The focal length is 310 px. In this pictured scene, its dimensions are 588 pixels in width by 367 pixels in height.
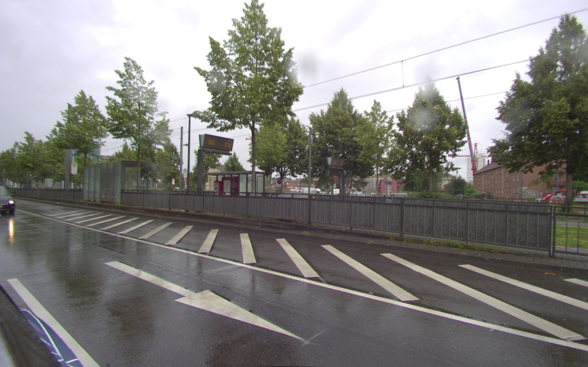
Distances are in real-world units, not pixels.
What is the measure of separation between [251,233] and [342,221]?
10.3ft

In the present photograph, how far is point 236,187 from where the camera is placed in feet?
99.7

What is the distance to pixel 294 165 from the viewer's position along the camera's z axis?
39.2 meters

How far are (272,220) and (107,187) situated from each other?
1509 cm

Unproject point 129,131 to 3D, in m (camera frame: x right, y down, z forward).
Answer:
(-8.89, -2.77, 16.94)

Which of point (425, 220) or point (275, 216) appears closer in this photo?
point (425, 220)

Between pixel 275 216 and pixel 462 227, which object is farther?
pixel 275 216

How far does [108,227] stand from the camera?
11627mm

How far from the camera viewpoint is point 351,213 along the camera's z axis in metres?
8.46

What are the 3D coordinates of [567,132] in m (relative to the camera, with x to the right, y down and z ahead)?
(21.13, -3.67, 23.21)

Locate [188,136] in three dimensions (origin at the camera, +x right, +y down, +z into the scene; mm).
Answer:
(-4685, -2089, 14197)

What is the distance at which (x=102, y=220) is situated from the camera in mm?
14377

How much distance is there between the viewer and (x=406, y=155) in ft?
96.7

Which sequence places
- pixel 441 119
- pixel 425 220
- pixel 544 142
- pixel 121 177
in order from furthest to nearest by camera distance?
pixel 441 119 → pixel 544 142 → pixel 121 177 → pixel 425 220

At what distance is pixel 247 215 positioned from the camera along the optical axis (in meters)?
11.2

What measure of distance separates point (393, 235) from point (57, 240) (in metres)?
9.44

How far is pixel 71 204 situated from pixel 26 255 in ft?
69.9

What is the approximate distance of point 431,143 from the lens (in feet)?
90.9

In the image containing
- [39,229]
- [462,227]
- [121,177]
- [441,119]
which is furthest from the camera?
[441,119]

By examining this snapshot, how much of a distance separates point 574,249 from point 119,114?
1933cm

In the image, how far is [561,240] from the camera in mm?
5662

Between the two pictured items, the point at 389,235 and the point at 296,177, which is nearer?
the point at 389,235

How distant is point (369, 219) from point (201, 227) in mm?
6479
